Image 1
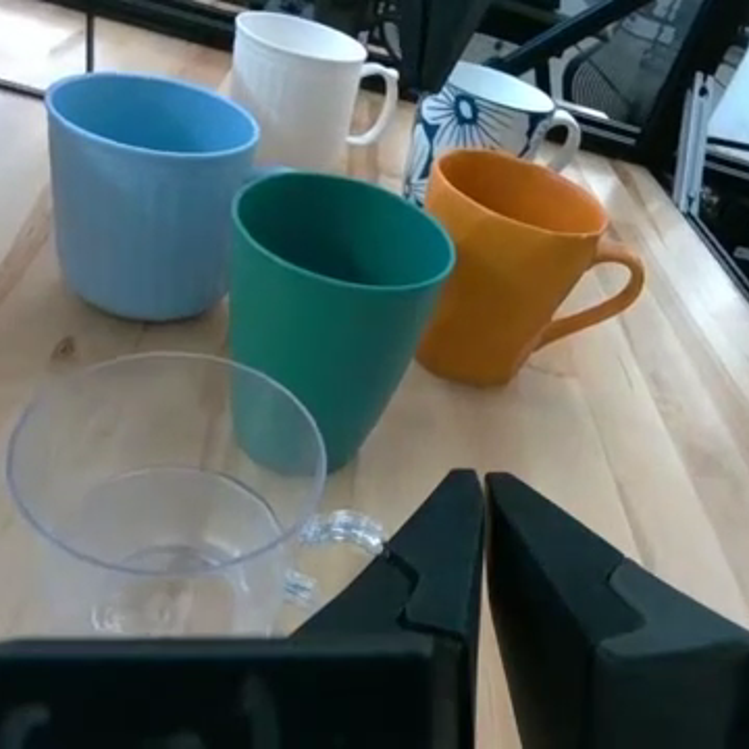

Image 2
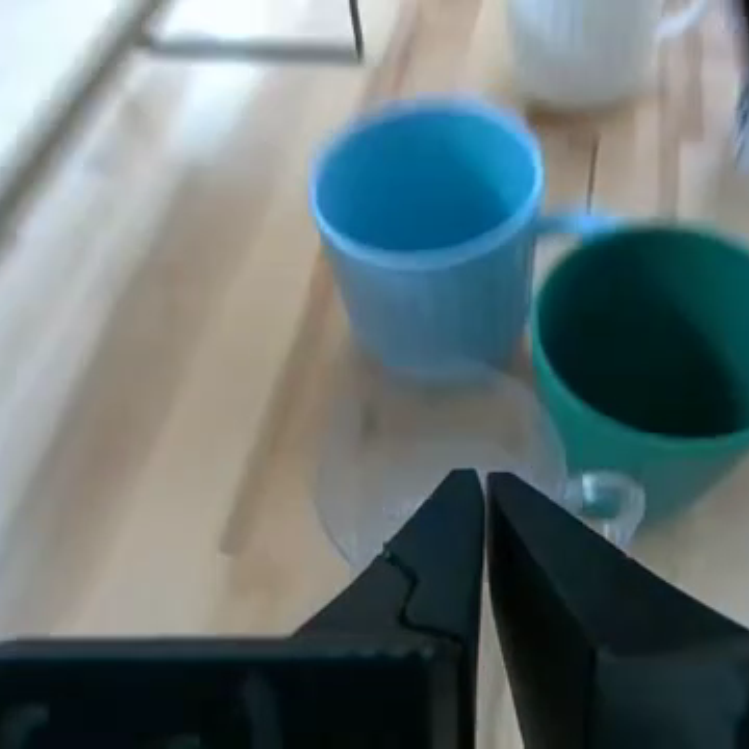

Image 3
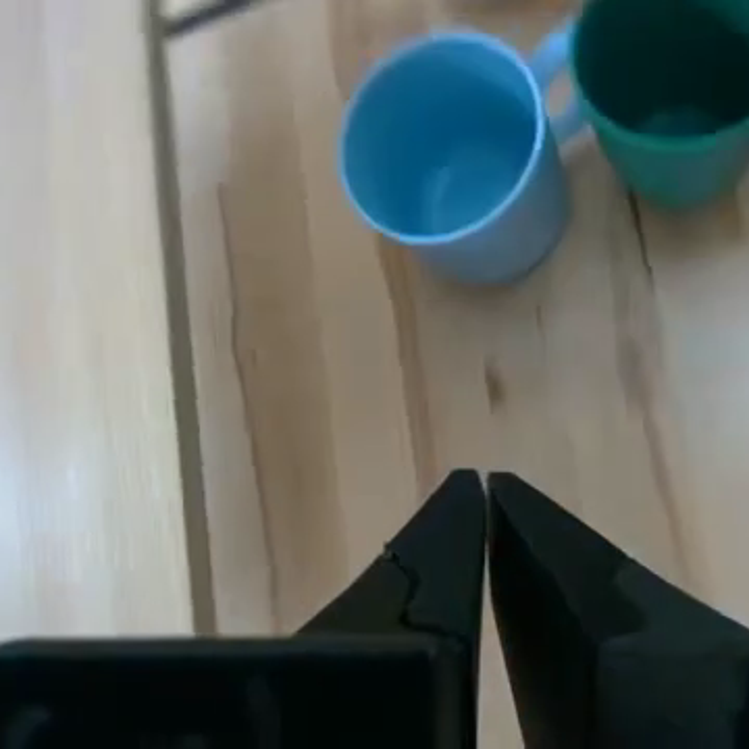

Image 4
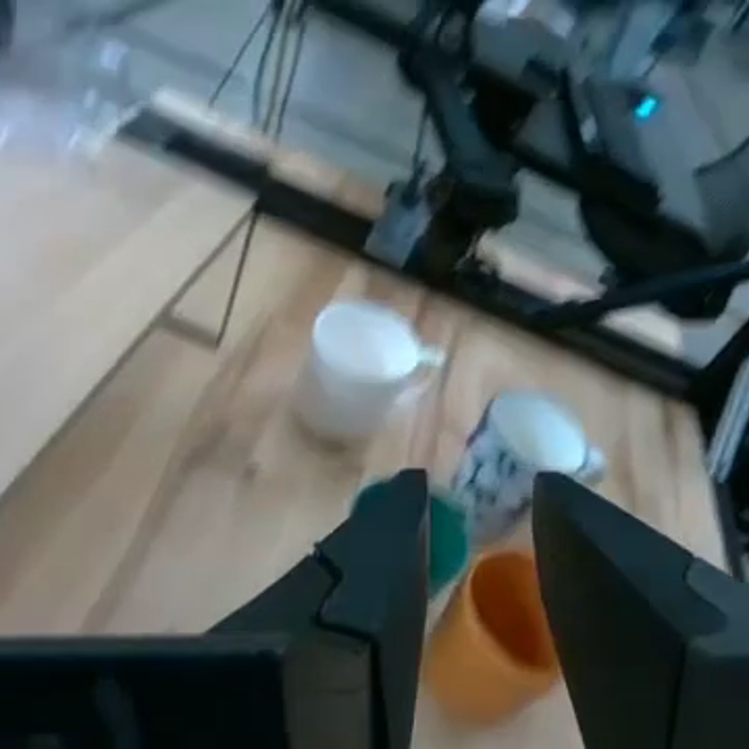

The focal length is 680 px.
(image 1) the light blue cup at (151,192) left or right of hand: left
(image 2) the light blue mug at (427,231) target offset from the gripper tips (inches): left: 0, up: 0, forward: 10
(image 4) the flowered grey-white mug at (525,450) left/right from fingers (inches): right: 3
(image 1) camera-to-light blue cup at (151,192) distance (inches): 11
